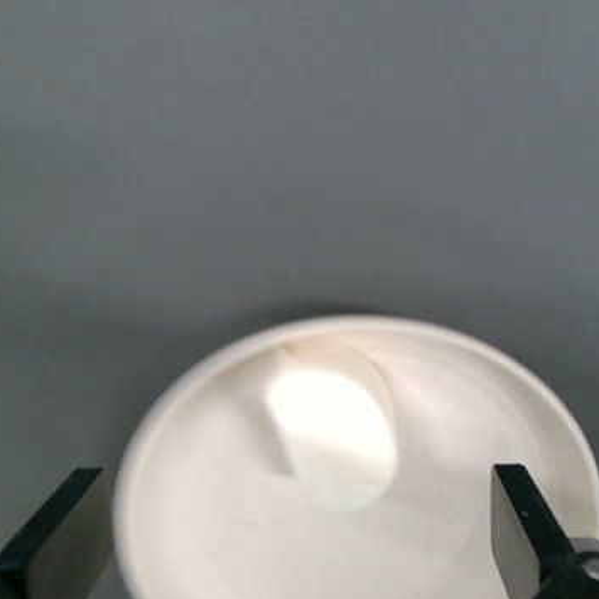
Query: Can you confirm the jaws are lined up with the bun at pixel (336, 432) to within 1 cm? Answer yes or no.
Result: No
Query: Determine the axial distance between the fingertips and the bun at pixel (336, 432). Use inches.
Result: 5 in
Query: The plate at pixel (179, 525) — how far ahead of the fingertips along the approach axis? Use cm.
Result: 11 cm
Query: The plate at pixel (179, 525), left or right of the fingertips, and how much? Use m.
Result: 0.06 m to the left
